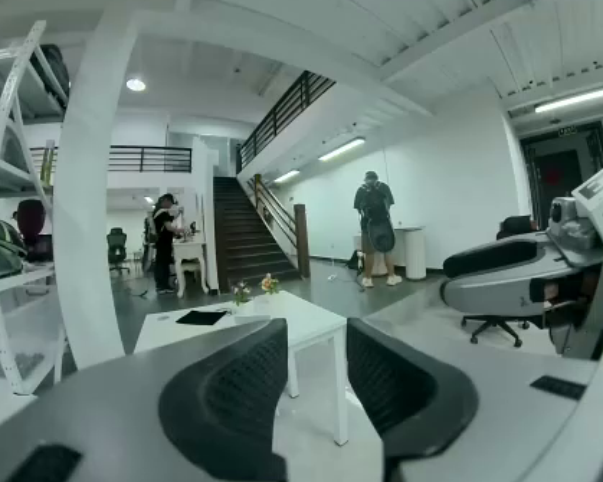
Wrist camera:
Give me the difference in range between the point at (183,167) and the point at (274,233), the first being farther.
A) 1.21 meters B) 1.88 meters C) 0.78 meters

A)

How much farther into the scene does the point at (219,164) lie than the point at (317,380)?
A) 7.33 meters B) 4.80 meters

B)

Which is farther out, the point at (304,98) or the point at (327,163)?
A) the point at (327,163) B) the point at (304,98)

A)

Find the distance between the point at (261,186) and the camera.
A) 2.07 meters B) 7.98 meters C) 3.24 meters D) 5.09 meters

D)

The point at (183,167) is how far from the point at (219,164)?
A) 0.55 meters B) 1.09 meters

B)

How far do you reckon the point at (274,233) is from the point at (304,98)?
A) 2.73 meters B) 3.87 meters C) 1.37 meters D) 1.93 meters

A)

